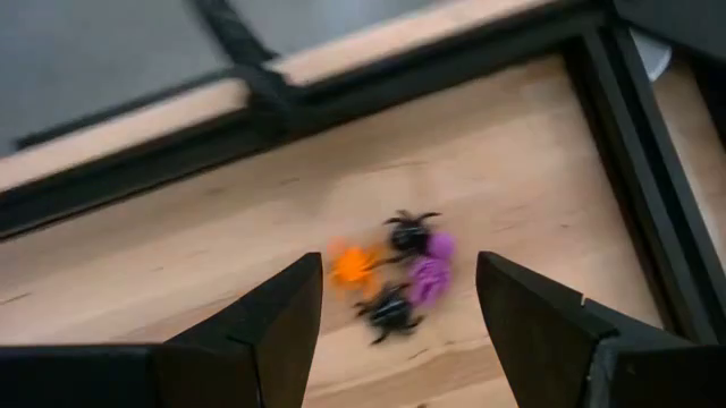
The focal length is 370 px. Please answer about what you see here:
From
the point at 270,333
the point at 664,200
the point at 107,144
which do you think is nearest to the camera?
the point at 270,333

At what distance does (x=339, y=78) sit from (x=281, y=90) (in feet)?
0.085

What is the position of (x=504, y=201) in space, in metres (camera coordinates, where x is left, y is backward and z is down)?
(-0.064, -0.174, -0.001)

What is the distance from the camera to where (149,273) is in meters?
0.187

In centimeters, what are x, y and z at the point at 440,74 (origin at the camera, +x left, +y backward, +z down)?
(-3.2, -16.7, -5.9)

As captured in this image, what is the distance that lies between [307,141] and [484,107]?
8.8 cm

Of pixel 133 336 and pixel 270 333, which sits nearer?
pixel 270 333

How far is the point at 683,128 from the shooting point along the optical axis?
166 mm

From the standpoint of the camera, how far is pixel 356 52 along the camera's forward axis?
0.167m

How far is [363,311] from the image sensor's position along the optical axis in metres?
0.177

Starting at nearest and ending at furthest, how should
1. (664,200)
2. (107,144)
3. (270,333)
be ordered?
(270,333), (664,200), (107,144)

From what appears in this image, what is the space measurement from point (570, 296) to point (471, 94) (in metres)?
0.125

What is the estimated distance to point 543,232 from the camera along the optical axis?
0.172m

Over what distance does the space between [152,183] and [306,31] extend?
0.369 ft

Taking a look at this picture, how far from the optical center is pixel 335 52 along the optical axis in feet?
0.556

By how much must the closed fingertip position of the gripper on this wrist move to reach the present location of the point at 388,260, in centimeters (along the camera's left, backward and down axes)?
(0.2, -6.8, 0.9)

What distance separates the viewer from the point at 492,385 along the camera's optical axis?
0.172 meters

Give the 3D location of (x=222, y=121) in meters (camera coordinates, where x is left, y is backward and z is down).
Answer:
(0.068, -0.170, -0.038)

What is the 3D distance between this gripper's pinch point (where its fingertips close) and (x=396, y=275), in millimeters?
69

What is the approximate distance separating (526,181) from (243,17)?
0.171 m

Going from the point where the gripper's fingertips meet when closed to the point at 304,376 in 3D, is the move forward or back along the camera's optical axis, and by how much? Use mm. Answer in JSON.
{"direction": "back", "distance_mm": 23}

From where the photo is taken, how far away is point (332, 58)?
0.554 feet

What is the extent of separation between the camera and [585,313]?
0.067 meters

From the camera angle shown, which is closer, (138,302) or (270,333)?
(270,333)

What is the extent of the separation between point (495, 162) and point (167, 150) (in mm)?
157

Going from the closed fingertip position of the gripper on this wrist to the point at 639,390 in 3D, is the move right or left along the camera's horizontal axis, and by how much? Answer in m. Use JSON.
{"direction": "right", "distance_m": 0.026}
